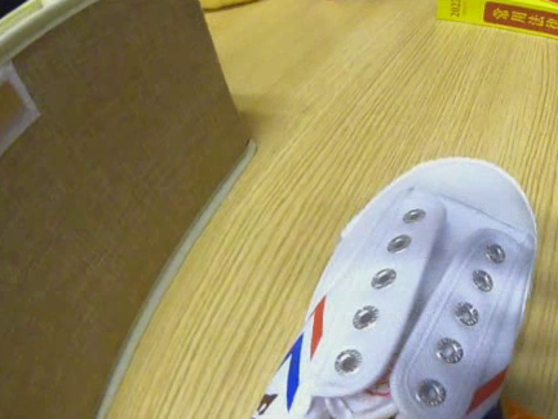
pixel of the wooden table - (439, 101)
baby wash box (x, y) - not found
